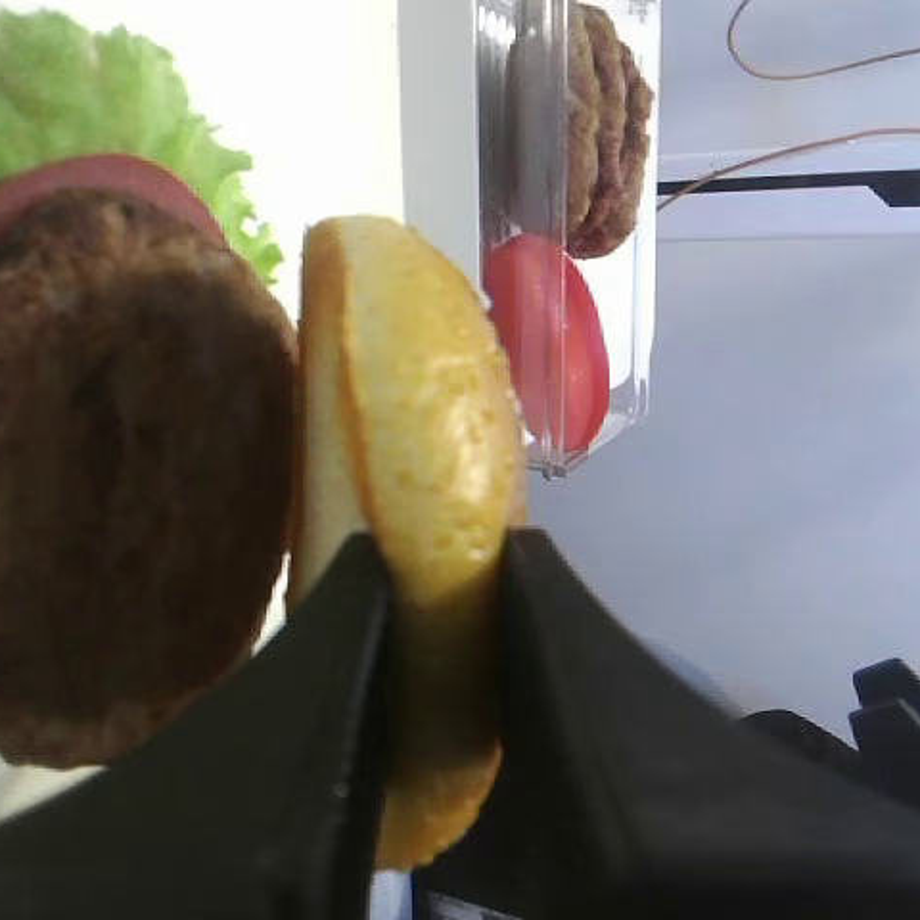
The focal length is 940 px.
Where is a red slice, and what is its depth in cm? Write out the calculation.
Pixel: (558, 353)
Edge pixels: (519, 235), (586, 444)
Size in the image = √((586 − 519)² + (444 − 235)²) = 219 px
Real size ≈ 7.6 cm
Depth = focal length × real size / size in the image = 940 × 7.6 / 219 = 32.6 cm
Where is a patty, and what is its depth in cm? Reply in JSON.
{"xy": [81, 468], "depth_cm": 13.0}
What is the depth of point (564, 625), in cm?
9.1
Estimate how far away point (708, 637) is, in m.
1.573
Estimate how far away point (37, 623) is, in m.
0.125
